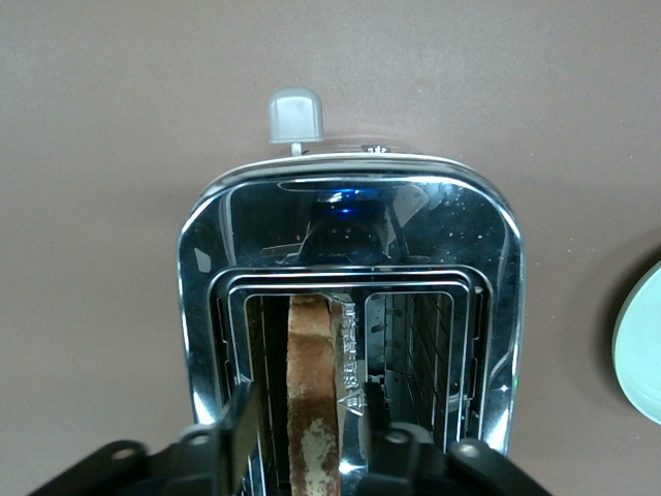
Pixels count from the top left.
depth at the spot at [212, 288]: 16.8cm.
more distant: the spot at [411, 240] or the spot at [231, 159]: The spot at [231, 159].
distance from camera to the spot at [590, 323]: 36.3cm.
the spot at [231, 159] ↔ the spot at [212, 288] distance: 19.1cm.
the spot at [155, 250] depth from viewpoint: 35.8cm.
the spot at [81, 18] depth value: 30.5cm.
the spot at [189, 202] depth value: 34.4cm.
